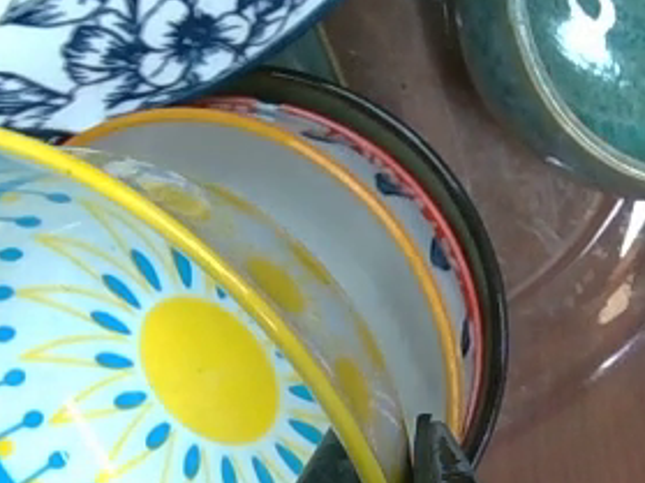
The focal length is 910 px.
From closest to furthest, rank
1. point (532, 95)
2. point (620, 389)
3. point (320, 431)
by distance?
point (320, 431) → point (532, 95) → point (620, 389)

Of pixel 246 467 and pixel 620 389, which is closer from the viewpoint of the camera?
pixel 246 467

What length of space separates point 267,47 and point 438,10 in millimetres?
105

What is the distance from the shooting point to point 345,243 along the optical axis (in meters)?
0.17

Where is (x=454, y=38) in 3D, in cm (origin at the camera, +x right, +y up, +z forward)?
(4.2, 6.4, 29.0)

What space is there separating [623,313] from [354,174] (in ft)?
0.55

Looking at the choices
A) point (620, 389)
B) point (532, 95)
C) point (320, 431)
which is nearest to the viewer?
point (320, 431)

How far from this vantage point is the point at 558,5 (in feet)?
0.90

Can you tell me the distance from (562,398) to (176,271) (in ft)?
0.64

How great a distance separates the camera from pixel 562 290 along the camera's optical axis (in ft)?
1.00

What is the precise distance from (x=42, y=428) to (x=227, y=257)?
0.09 metres

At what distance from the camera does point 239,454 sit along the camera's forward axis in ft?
0.59

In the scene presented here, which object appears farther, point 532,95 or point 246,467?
point 532,95

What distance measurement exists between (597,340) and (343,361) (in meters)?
0.21

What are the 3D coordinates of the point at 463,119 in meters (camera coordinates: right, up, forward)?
(0.046, 0.039, 0.296)

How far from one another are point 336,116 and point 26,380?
0.09 meters

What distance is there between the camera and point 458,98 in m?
0.29

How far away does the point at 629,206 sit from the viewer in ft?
0.98

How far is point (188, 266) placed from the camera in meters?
0.16

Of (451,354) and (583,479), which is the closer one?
(451,354)

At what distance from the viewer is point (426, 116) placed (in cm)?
29.7

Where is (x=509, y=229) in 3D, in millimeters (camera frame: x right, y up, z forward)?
(63, 4, 302)

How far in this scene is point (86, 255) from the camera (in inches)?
6.56
